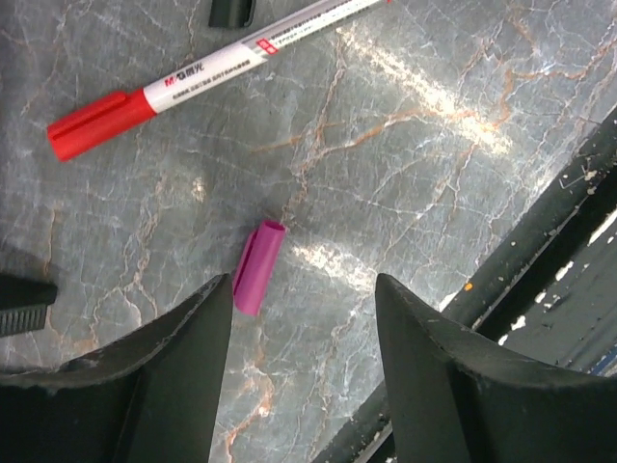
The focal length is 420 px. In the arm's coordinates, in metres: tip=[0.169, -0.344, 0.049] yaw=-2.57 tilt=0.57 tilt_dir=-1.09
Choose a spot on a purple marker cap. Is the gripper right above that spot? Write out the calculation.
Purple marker cap: pixel (264, 241)
Going straight down, the gripper lands at: (299, 247)
Gap right in the image: about -0.015 m
Gap up in the image: about 0.007 m
Image right, in the arm's axes = (cos(yaw), sin(yaw)) = (cos(-2.57), sin(-2.57)) = (-0.841, -0.541)
Image up, in the arm's axes = (-sin(yaw), cos(yaw)) = (0.541, -0.841)
Move = gap right * image right + gap up * image up = -0.015 * (-0.841, -0.541) + 0.007 * (0.541, -0.841) = (0.016, 0.002) m
Target = tip + move = (0.169, -0.344) + (0.016, 0.002) = (0.185, -0.342) m
Distance to move = sqrt(0.016^2 + 0.002^2) = 0.016 m
Lined up (within 0.02 m)? 0.016 < 0.02, so yes
